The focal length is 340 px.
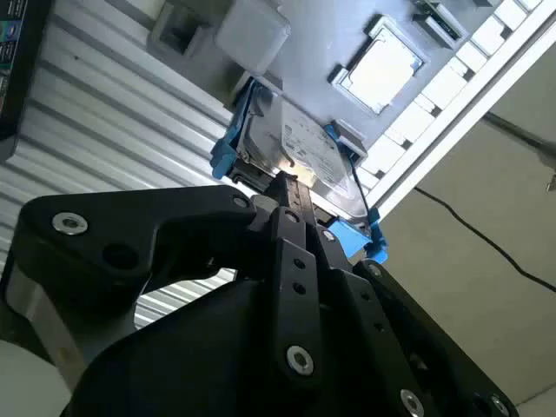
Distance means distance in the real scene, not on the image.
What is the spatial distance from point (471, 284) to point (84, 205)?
177.4 centimetres

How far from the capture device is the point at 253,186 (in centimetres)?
19.0

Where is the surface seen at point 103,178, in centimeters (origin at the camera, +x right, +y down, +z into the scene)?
(-18.3, -3.5, 35.6)

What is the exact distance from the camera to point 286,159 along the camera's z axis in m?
0.208

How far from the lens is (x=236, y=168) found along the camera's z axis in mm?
184

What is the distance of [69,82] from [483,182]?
4.528 feet

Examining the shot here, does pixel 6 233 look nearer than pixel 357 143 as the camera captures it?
No

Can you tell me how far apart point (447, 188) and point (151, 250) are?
1411 millimetres

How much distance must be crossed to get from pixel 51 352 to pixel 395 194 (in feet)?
1.162

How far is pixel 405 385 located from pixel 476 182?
143.4 cm

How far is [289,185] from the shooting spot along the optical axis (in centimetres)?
14.5

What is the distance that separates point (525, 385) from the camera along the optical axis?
2.015m

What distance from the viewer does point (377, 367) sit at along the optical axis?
0.068 metres

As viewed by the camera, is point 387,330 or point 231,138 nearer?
point 387,330

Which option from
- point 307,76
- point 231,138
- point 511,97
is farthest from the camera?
point 511,97

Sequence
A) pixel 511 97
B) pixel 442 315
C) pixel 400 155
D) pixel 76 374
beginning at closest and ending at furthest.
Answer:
pixel 76 374
pixel 400 155
pixel 511 97
pixel 442 315

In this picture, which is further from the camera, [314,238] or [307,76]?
[307,76]

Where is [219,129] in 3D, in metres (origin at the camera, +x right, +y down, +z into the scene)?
(-0.057, -0.080, 0.330)

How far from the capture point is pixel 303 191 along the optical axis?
14.8 cm

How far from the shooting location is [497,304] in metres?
1.607

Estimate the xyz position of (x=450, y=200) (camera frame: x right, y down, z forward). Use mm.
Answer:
(673, -44, 1335)

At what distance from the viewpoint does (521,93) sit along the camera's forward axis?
1.115 m

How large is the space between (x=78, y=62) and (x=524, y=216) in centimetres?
157.9
